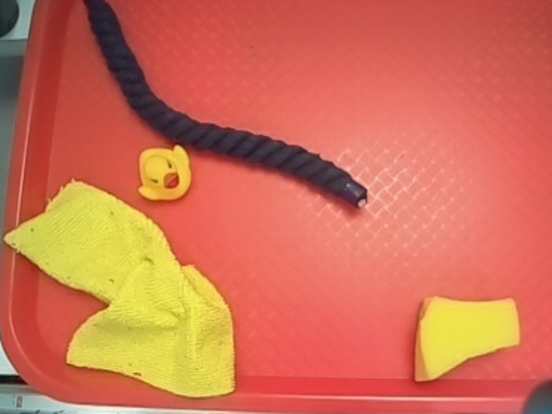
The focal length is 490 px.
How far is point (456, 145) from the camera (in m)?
0.302
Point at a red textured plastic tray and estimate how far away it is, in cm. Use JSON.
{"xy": [480, 71], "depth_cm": 30.7}
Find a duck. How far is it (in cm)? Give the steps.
Position in the image: (163, 173)
Opposite edges: (139, 173), (191, 173)
Size in the image = 191 - 139 = 52 px
Physical size ≈ 3.0 cm
Depth = focal length * physical size / size in the image = 490 * 3.0 / 52 = 28.3 cm
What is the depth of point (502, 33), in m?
0.310
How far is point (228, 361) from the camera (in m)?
0.274
